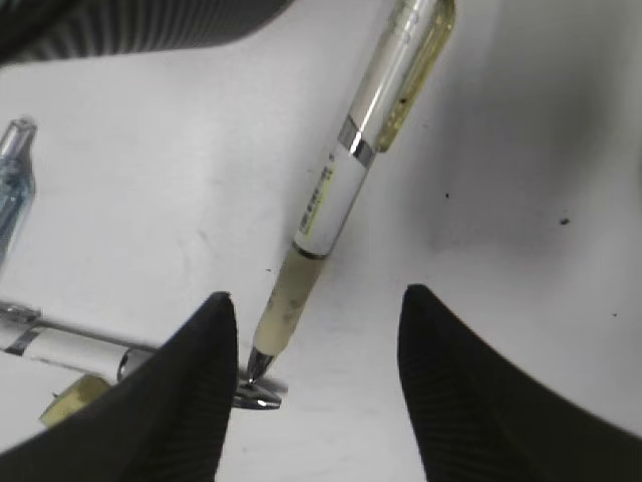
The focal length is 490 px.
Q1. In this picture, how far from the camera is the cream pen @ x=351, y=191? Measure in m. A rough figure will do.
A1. About 0.15 metres.

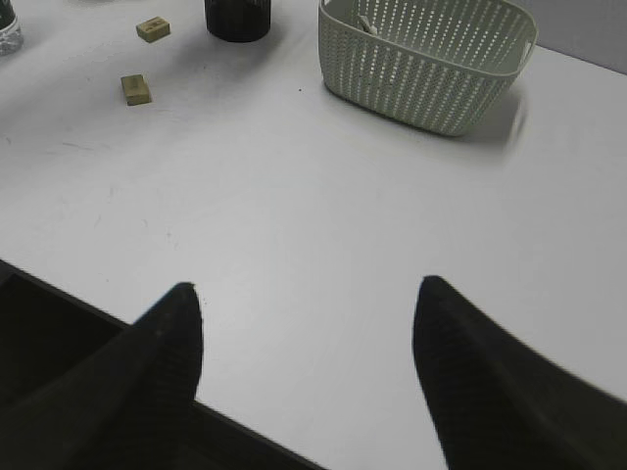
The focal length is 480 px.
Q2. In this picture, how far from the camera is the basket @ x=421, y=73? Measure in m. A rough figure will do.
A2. About 0.44 metres.

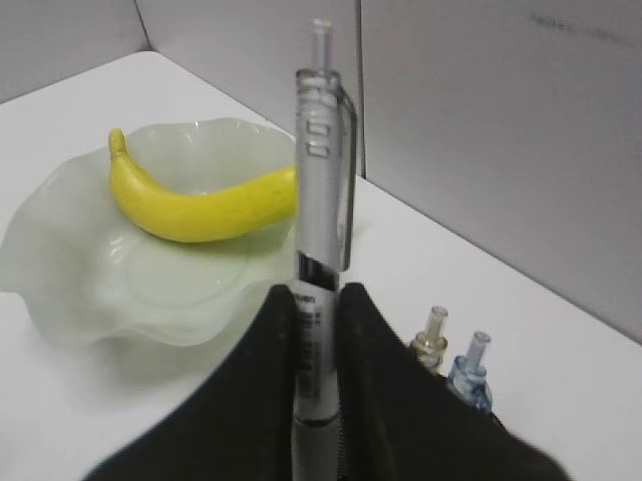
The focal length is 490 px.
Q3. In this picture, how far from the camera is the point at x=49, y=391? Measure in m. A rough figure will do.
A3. About 0.28 metres.

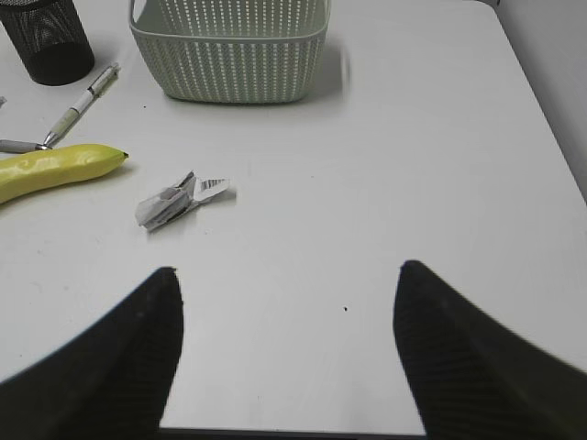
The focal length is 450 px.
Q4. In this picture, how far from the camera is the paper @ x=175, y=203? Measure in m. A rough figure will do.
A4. About 0.40 metres.

